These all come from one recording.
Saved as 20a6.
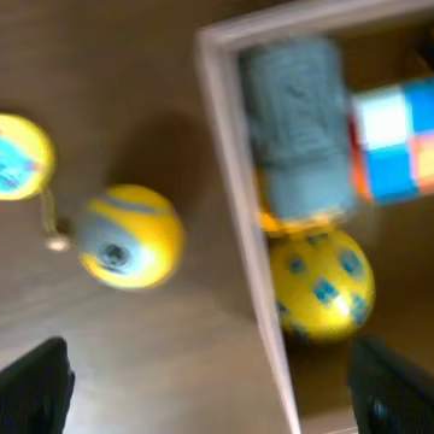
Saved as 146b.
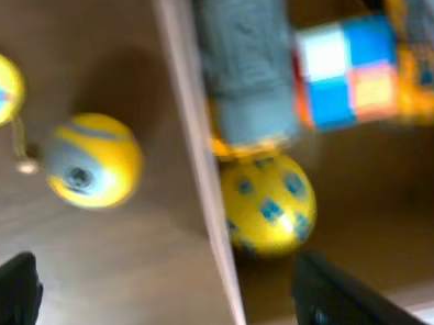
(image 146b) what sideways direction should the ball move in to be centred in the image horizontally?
right
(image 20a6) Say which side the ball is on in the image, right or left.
left
